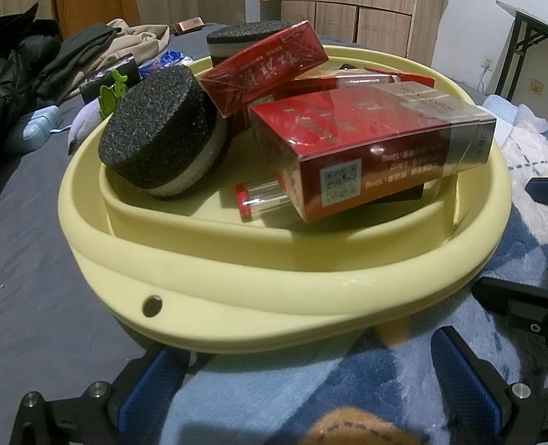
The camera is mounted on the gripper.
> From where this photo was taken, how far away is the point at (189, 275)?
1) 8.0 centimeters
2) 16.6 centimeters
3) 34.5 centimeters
1) 8.0 centimeters
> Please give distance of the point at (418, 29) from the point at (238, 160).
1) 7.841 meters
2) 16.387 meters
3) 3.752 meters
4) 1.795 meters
4) 1.795 meters
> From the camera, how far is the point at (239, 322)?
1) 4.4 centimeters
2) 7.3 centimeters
2) 7.3 centimeters
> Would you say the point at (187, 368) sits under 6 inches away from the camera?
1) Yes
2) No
1) Yes
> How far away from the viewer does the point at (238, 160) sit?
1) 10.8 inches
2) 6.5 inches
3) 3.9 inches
2) 6.5 inches
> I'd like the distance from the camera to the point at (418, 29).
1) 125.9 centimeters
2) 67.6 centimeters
1) 125.9 centimeters
